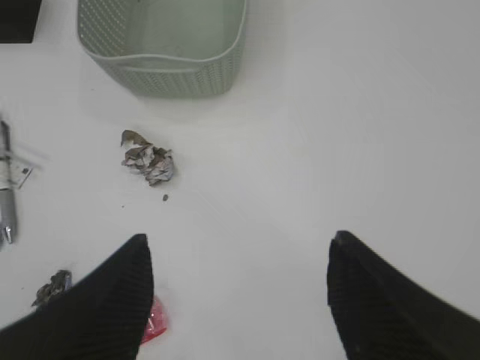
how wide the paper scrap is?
3.2 centimeters
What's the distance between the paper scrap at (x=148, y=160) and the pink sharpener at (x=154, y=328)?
15.5 centimeters
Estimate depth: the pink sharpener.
32.1 centimeters
